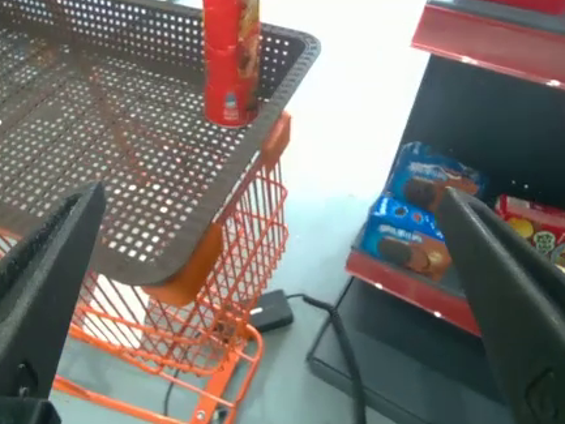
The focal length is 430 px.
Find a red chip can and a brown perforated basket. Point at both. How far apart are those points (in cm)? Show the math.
Red chip can: at (231, 48), depth: about 39.1 cm
Brown perforated basket: at (15, 128), depth: about 46.7 cm
Gap in the image plane: about 24.3 cm
Depth gap = 46.7 - 39.1 = 7.6 cm
Straight-line distance = sqrt(gap in the image plane^2 + depth gap^2) = sqrt(24.3^2 + 7.6^2) = 25.5 cm
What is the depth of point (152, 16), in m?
0.512
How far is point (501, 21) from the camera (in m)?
0.388
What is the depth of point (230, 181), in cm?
33.0
